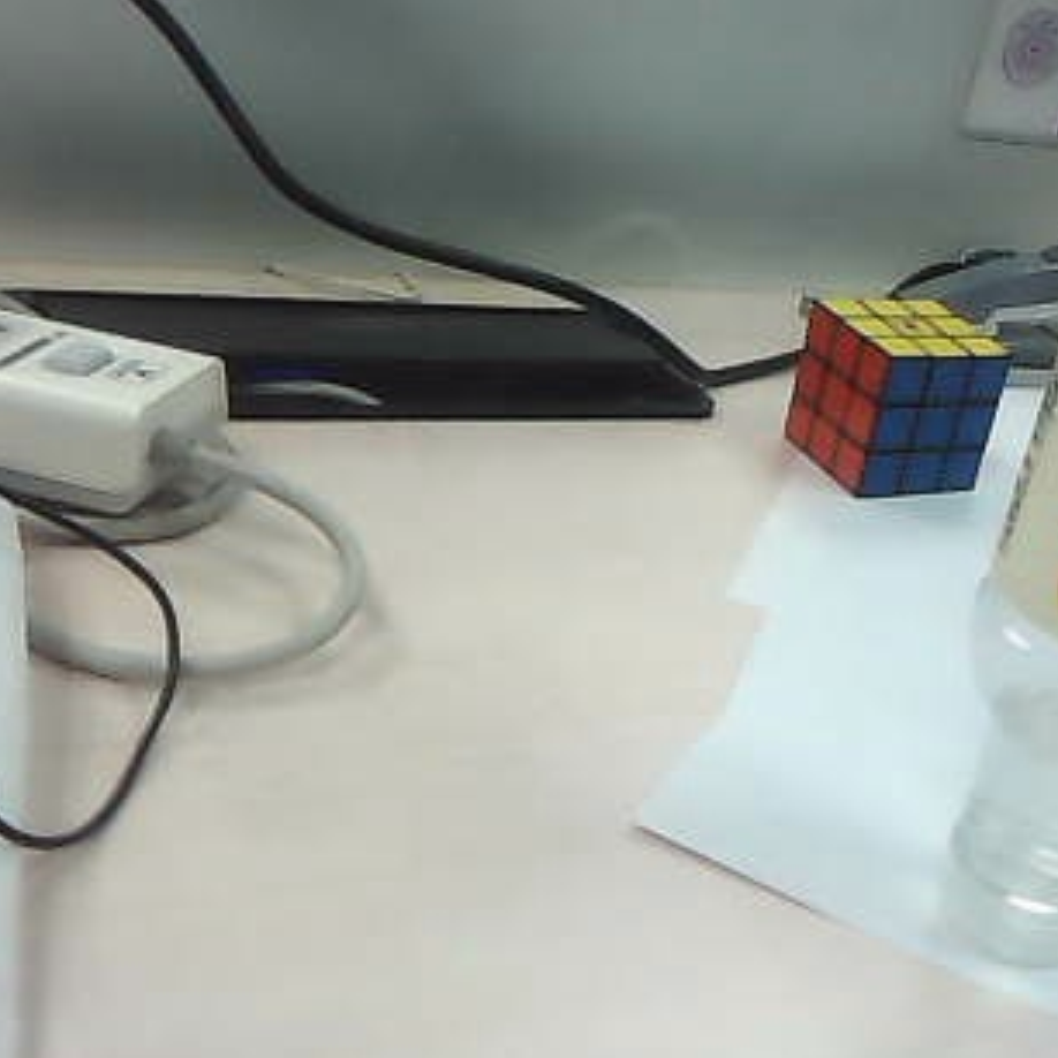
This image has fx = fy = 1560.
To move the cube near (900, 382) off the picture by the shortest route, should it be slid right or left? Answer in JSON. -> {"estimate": "right"}
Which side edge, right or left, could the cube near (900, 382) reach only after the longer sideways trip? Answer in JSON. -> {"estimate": "left"}
